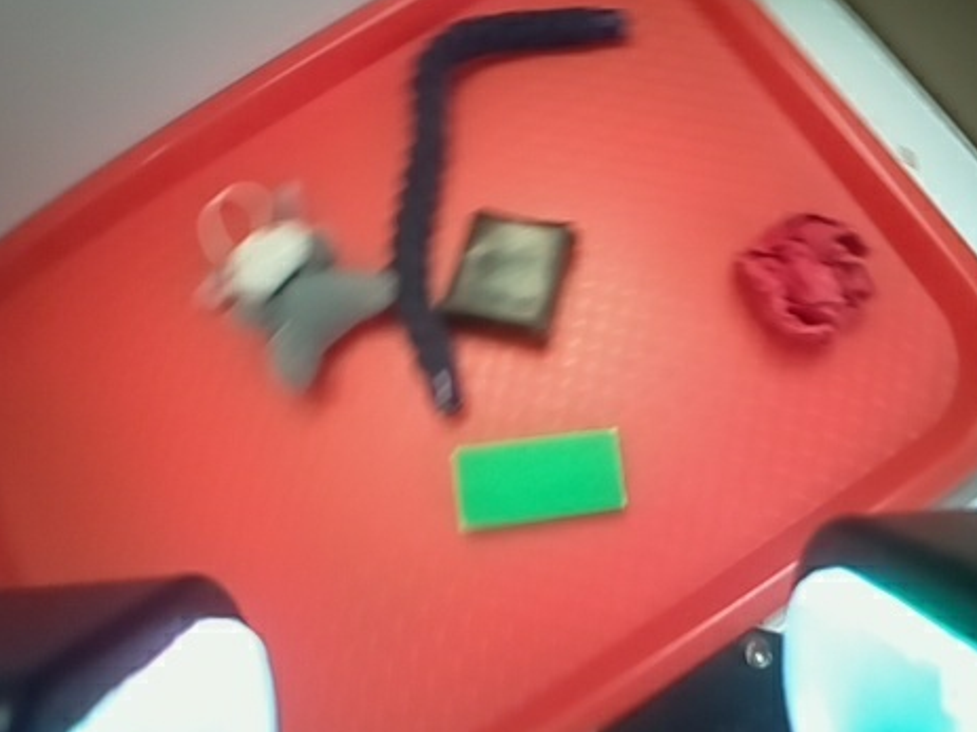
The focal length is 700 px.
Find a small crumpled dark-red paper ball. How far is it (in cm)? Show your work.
Position in the image: (809, 277)
Edge pixels: (763, 322), (853, 233)
Size in pixels = sqrt((853 - 763)**2 + (322 - 233)**2) = 127 px
Actual size ~ 4.5 cm
Distance = focal length * actual size / size in pixels = 700 * 4.5 / 127 = 24.8 cm
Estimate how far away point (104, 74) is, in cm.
26.9
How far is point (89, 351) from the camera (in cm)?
29.1
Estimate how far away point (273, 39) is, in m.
0.296
